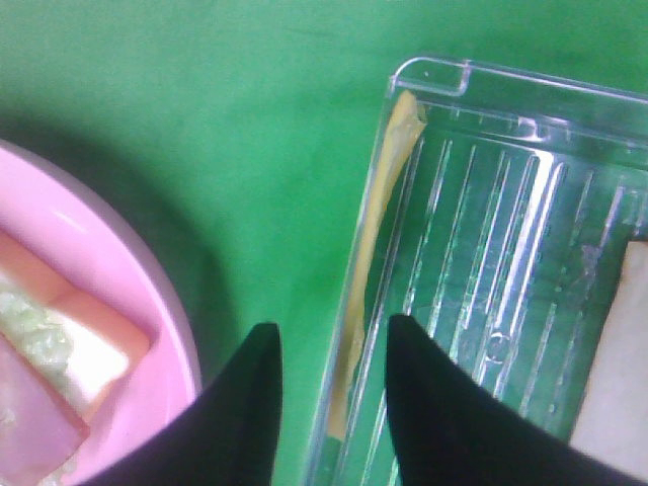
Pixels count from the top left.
When you look at this picture and think about how far things are from the camera, which would you say is nearer, the spot at 411,396 or the spot at 541,337?
Closer: the spot at 411,396
How far back from the lens is the spot at 166,351?
20.9 cm.
Between the spot at 411,396 and the spot at 18,87, how far is it?
Somewhere around 19.5 cm.
What is the distance between the camera and the spot at 140,405?
The camera is 21.7 cm from the spot at 140,405.
Compute the depth of the spot at 179,158 in camera coordinates.
It's roughly 20.4 cm from the lens.
What's the range from the camera to the spot at 574,401?
Maybe 21.3 cm.
From the camera, how far is the spot at 18,87?
Somewhere near 20.2 cm.
